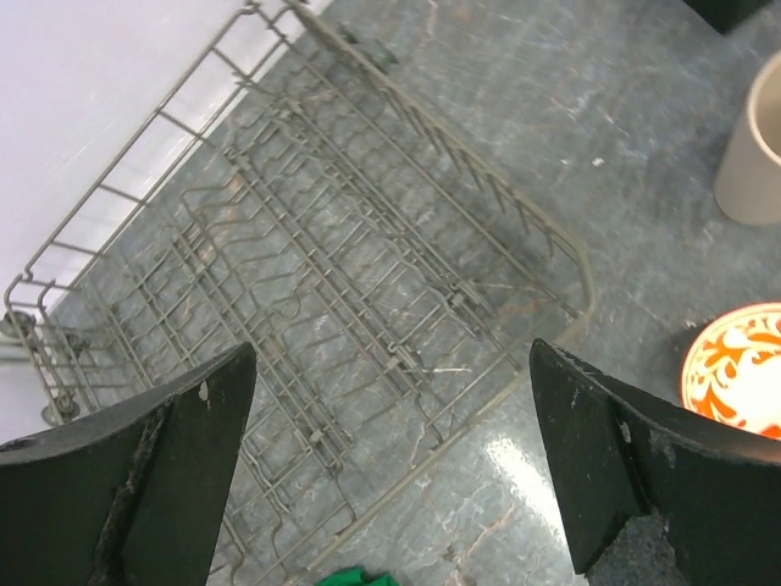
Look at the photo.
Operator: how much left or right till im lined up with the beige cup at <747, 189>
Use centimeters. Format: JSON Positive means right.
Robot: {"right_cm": 23}
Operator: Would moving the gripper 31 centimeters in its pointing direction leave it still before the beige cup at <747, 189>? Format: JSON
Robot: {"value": false}
